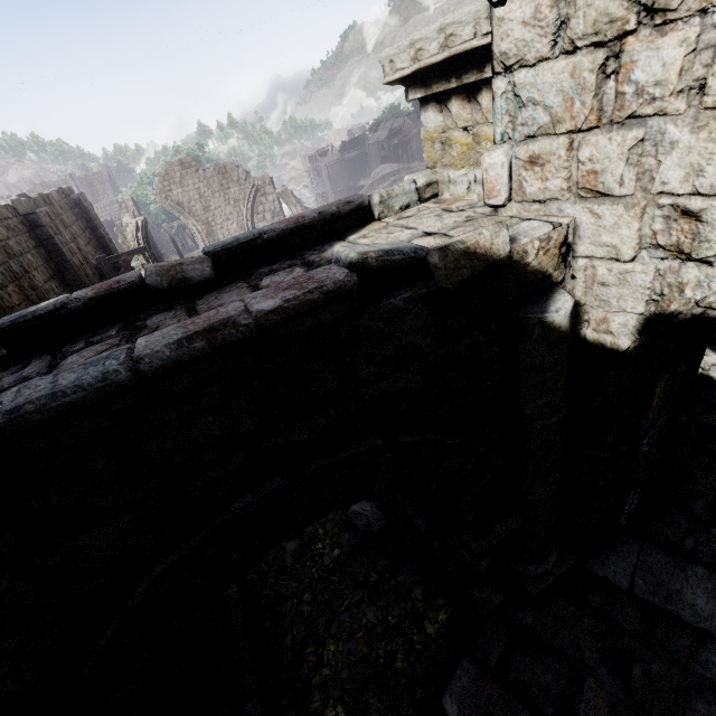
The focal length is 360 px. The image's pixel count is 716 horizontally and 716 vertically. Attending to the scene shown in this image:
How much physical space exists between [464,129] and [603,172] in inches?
57.2

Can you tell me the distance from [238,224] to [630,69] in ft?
72.8

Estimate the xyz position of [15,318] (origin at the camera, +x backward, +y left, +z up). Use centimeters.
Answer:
(-278, 266, 31)

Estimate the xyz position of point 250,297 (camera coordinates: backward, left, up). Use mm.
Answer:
(-1890, 570, 322)

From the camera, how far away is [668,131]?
202 centimetres

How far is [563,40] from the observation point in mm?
2109

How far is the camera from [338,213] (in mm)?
3514

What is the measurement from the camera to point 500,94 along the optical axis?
2459 millimetres

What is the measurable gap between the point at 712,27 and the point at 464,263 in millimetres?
1546

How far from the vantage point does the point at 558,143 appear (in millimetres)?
2391

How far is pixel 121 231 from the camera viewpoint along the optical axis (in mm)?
27375

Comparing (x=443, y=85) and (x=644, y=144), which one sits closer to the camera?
(x=644, y=144)

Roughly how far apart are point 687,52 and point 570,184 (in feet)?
2.53

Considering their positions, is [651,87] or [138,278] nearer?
[651,87]

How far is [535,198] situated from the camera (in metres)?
2.67

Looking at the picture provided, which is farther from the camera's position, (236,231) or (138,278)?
(236,231)

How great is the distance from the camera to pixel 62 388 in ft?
4.97

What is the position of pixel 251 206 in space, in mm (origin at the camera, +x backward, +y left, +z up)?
(-21203, 6328, 8978)

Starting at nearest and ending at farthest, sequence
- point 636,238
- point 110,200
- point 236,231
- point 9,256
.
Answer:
point 636,238 < point 9,256 < point 236,231 < point 110,200

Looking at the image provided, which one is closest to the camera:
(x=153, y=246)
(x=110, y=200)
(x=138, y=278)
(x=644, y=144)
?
(x=644, y=144)

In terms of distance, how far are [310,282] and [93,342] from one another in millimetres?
1944

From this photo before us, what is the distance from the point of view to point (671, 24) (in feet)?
5.95

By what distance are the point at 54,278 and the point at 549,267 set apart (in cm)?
1286
